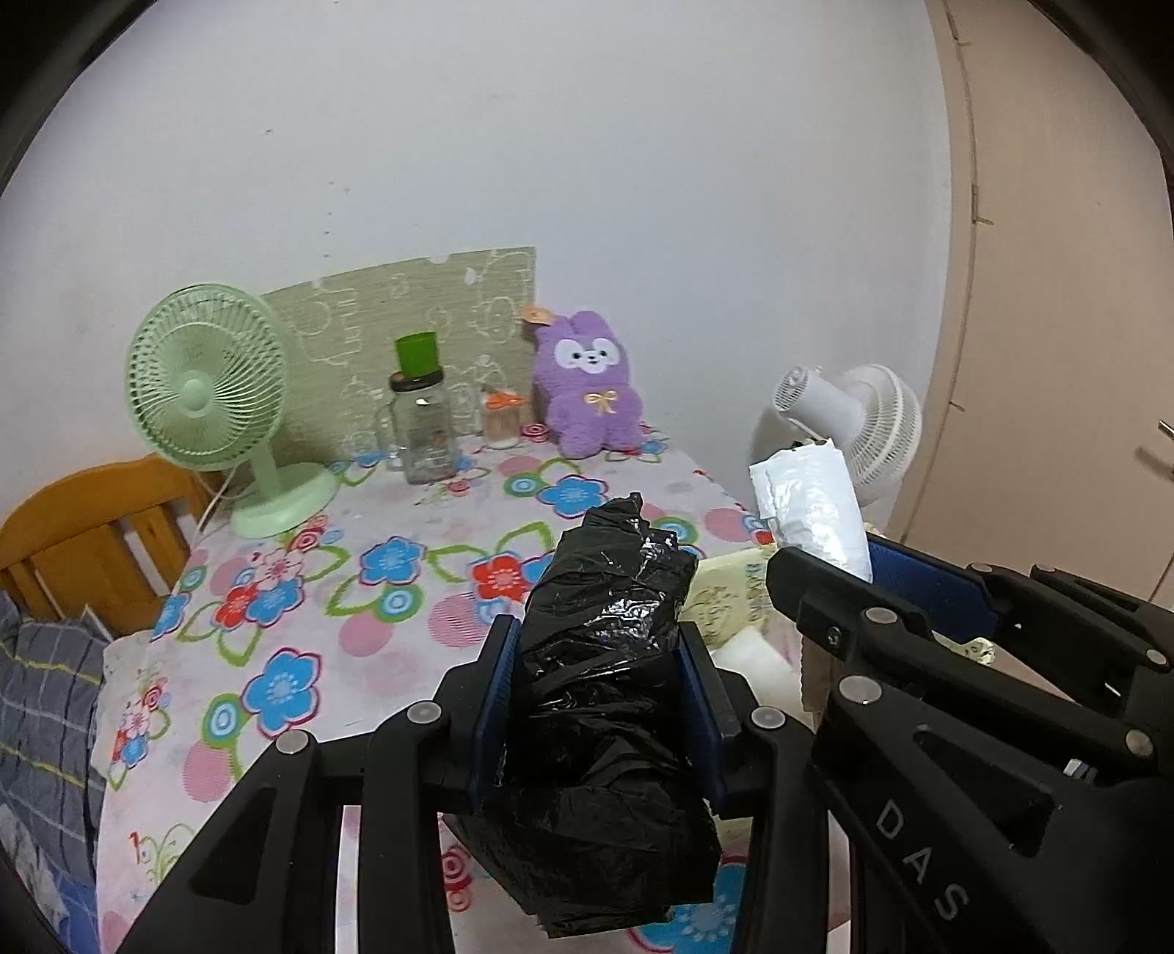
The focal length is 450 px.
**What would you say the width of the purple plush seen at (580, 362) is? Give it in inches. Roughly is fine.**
5 inches

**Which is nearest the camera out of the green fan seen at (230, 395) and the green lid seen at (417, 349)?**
The green fan

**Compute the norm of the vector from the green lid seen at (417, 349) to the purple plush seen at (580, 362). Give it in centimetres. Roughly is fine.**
22 centimetres

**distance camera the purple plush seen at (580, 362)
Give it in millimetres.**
593 millimetres

